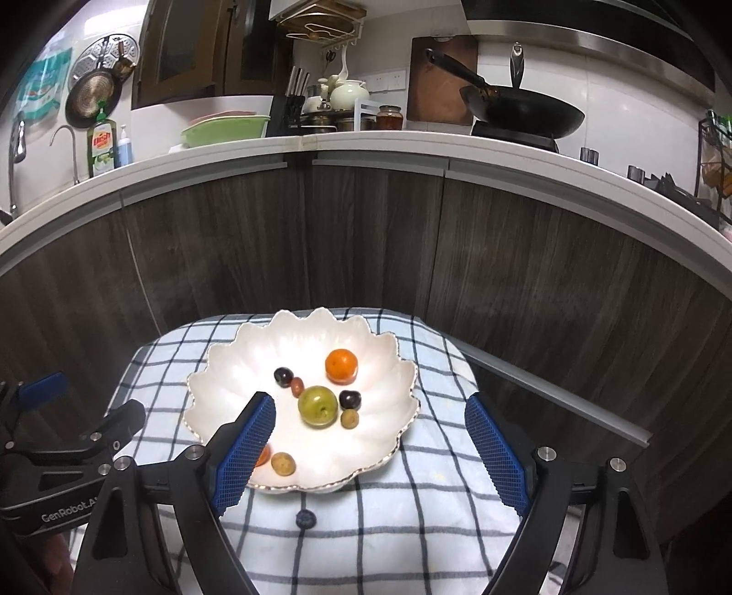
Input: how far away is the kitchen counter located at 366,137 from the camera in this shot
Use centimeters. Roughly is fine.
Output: approx. 46 cm
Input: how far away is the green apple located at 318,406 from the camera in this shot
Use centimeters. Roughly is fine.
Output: approx. 31 cm
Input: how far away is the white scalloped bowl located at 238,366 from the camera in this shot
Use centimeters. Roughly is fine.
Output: approx. 37 cm
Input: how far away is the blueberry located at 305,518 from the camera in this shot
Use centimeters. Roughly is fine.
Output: approx. 22 cm
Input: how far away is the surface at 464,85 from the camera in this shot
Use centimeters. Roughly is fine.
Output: approx. 69 cm
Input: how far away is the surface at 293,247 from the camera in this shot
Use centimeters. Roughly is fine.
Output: approx. 72 cm
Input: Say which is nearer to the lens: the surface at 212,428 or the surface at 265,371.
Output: the surface at 212,428
